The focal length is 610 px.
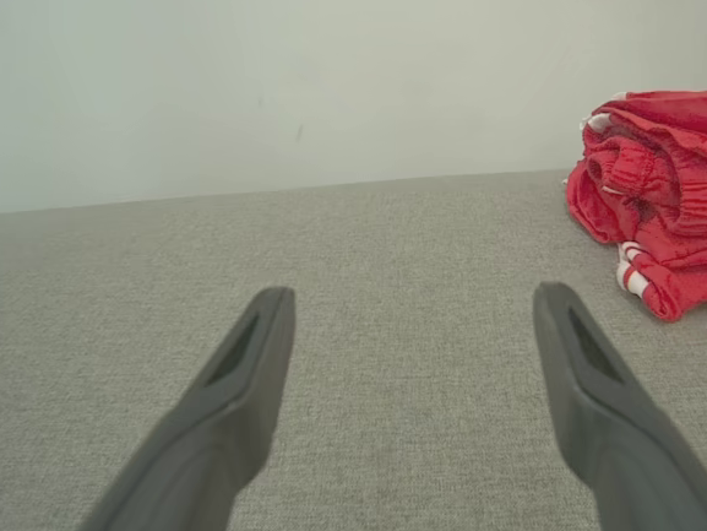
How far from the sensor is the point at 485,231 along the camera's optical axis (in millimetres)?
372

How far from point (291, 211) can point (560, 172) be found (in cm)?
21.4

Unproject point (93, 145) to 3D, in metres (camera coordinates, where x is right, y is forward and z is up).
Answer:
(-0.273, 0.686, 0.128)

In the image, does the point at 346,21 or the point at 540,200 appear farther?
the point at 346,21

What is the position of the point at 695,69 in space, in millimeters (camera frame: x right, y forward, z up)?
(340, 565, 197)

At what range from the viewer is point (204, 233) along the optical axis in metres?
0.420

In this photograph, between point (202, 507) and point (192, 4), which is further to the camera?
point (192, 4)

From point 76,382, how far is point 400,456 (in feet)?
0.521

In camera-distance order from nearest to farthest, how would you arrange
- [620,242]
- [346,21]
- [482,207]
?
[620,242]
[482,207]
[346,21]

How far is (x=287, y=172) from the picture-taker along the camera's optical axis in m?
0.672

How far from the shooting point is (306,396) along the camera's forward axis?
26.3 cm

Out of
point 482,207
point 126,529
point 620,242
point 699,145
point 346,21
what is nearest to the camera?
point 126,529

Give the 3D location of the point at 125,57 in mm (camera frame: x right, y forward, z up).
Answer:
(-224, 641, 208)

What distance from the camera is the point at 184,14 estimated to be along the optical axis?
61.5cm

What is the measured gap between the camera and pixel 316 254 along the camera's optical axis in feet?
1.218

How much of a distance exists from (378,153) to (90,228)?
30.5cm

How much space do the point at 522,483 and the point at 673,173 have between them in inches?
6.92

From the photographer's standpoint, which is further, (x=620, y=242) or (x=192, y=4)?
(x=192, y=4)

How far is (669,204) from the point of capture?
290 mm

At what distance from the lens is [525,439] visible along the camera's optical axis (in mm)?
225

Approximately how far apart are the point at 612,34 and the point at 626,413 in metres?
0.588

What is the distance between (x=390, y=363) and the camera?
273 mm

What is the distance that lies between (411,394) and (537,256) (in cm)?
12.9
